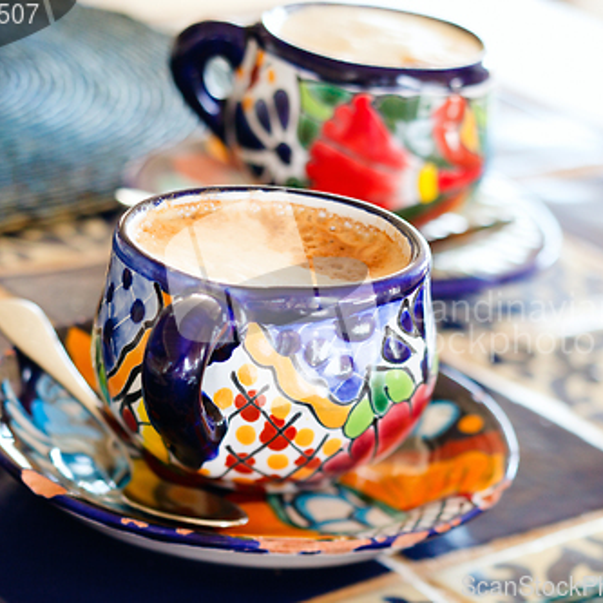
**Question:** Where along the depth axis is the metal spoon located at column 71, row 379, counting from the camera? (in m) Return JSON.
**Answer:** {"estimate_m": 0.432}

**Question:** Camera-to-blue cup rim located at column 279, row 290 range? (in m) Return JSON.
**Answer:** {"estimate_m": 0.378}

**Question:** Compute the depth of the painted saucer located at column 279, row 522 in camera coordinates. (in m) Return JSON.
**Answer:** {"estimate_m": 0.405}

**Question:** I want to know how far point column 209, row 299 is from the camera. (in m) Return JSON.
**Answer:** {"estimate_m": 0.373}

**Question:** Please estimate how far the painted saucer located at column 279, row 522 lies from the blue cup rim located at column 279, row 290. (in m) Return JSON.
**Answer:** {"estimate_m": 0.068}

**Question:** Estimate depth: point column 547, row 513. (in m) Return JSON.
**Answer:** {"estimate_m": 0.448}

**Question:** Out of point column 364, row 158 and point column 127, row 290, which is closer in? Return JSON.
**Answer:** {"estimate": "point column 127, row 290"}

